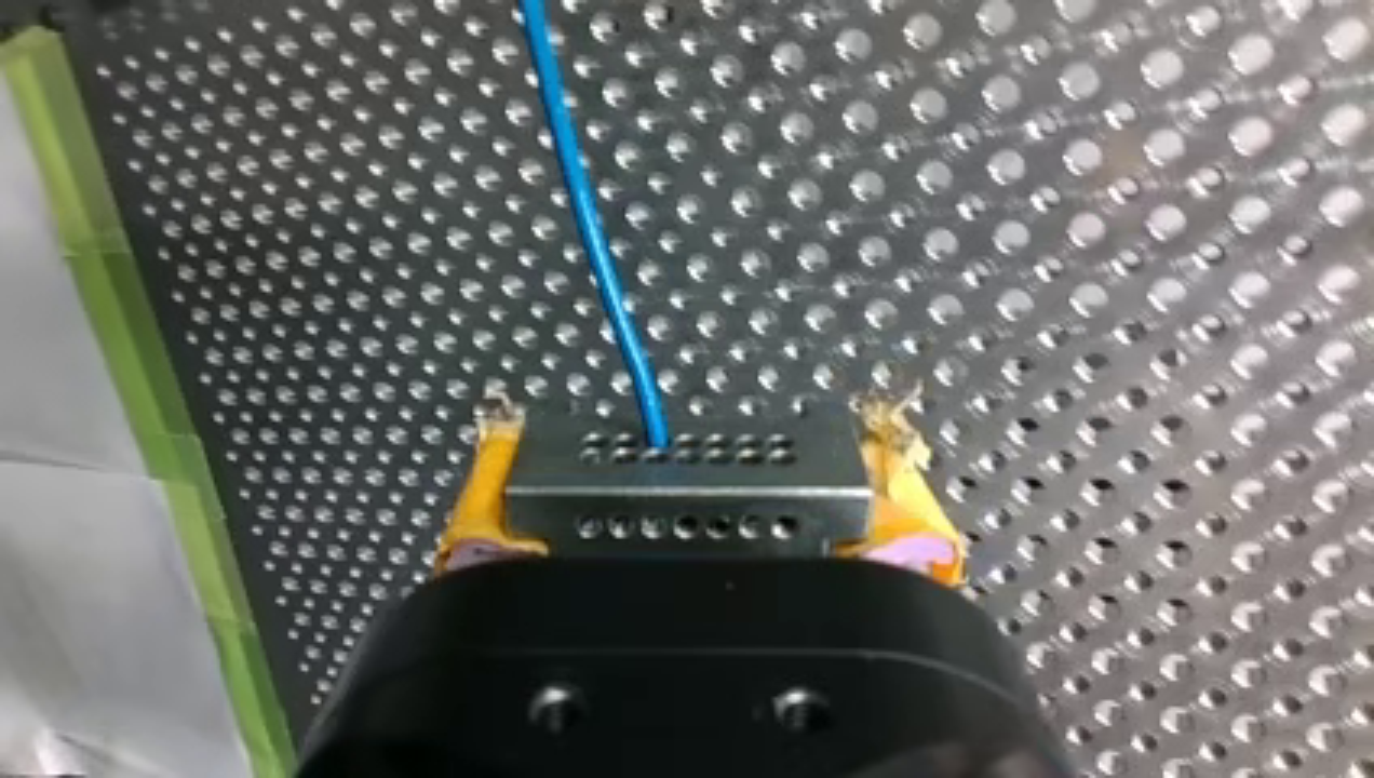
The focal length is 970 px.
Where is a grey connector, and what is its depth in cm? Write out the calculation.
Pixel: (682, 507)
Edges: (507, 479), (866, 479)
Size in pixels = 866 - 507 = 359 px
Physical size ≈ 4.2 cm
Distance from the camera = focal length × physical size / size in pixels = 970 × 4.2 / 359 = 11.3 cm
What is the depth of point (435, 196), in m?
0.369
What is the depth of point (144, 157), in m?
0.431
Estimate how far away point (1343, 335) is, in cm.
25.4
